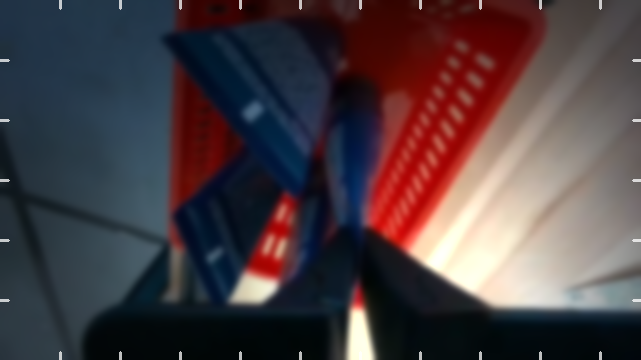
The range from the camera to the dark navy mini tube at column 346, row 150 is 11.3 cm.
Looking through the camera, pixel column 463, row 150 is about 12.0 cm away.
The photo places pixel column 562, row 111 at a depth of 15.9 cm.
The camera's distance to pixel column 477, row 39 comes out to 12.6 cm.
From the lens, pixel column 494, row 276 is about 22.3 cm away.
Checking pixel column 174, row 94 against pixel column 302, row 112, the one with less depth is pixel column 302, row 112.
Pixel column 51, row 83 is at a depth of 113.5 cm.
